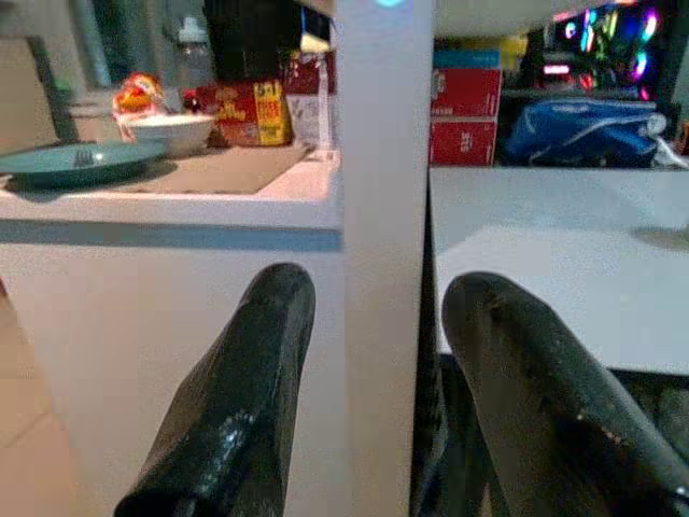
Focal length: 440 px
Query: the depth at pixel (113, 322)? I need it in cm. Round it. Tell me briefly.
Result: About 60 centimetres.
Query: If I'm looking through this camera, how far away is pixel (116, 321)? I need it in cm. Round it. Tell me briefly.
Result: 59 centimetres from the camera.
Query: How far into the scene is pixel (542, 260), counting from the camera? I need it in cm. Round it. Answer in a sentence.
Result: The camera is 47 centimetres from pixel (542, 260).
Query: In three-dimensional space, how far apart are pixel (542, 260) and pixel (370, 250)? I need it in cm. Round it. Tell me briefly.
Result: Somewhere around 19 centimetres.
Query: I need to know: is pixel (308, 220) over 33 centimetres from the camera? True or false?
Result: True.
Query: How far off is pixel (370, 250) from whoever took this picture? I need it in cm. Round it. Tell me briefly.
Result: Roughly 46 centimetres from the viewpoint.
